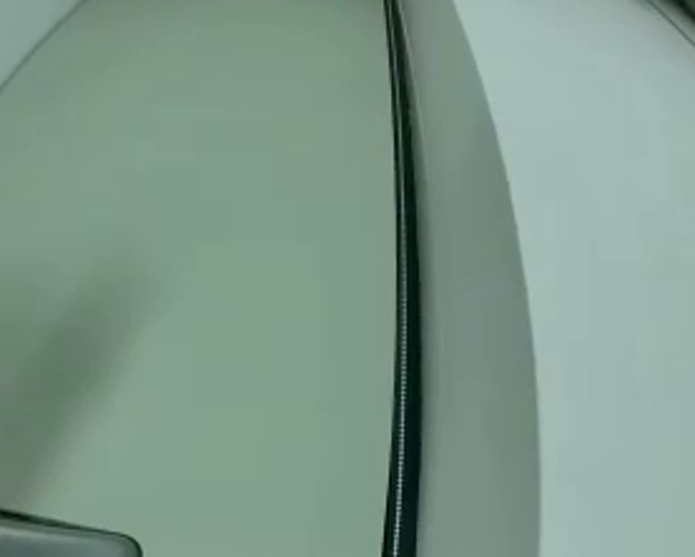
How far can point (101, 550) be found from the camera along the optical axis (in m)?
0.096

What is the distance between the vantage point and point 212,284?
16.96 inches

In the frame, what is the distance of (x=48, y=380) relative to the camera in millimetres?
342

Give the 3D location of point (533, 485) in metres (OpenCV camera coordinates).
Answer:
(0.114, 0.116, 0.191)

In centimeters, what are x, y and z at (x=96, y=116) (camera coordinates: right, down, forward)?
(-39.1, -28.4, 55.5)

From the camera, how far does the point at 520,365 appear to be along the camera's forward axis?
239mm

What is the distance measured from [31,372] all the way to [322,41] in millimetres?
740

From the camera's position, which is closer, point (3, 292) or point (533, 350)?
point (533, 350)

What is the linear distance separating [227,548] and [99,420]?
19.2cm

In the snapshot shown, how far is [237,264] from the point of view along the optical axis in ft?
1.473

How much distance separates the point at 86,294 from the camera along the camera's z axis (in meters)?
0.400

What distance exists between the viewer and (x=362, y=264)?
0.477 m

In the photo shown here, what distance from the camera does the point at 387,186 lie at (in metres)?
0.547

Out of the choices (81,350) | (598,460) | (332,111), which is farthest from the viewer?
(332,111)

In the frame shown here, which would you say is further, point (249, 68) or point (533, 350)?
point (249, 68)

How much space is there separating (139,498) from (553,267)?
0.418m

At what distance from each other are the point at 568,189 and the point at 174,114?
549 mm

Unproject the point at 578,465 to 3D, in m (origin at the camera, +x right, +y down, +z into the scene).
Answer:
(0.141, 0.103, 0.190)

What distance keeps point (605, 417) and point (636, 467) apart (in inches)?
1.66

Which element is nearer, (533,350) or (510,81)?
(533,350)

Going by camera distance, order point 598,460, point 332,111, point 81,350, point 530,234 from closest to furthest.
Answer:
point 598,460, point 530,234, point 81,350, point 332,111

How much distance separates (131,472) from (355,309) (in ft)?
0.998

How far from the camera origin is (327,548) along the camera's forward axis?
0.307m
